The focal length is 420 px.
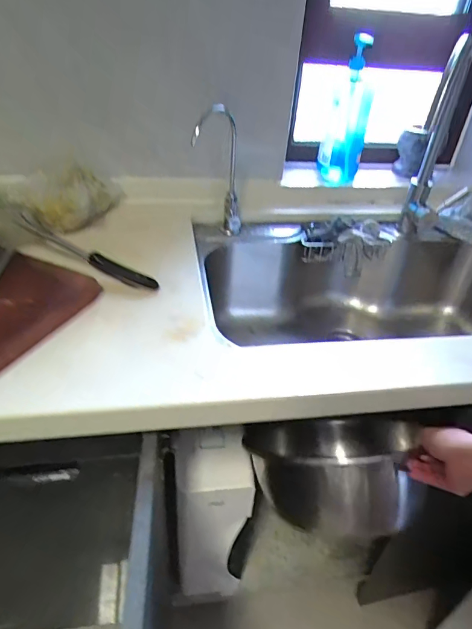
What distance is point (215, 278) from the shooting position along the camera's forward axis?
0.88 meters

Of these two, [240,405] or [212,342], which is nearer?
[240,405]

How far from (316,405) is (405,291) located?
613 mm

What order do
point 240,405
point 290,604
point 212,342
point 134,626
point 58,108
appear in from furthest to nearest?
point 290,604
point 58,108
point 212,342
point 240,405
point 134,626

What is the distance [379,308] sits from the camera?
102.2 cm

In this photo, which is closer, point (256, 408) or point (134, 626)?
point (134, 626)

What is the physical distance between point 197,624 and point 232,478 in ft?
1.45

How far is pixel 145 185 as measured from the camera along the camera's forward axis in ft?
2.95

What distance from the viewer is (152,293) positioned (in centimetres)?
62.7

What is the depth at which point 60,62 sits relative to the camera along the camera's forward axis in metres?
0.79

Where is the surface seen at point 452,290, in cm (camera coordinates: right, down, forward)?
(51.7, -5.7, 100.0)

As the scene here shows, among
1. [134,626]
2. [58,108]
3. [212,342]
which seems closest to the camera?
[134,626]

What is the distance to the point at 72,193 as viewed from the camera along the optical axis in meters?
0.72

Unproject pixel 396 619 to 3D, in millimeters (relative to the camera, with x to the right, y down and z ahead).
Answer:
(373, 707, 974)

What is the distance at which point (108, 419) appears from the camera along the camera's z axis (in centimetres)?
46.6

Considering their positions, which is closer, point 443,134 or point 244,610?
point 244,610

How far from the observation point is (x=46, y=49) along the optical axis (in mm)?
771

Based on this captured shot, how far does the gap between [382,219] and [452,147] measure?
0.41 meters

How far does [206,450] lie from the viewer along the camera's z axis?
75.3 cm

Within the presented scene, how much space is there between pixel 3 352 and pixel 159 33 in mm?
885

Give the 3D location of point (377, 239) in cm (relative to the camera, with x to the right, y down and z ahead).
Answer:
(31.5, -16.6, 93.4)

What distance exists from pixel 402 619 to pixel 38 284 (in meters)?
1.07

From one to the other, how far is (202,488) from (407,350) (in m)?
0.40
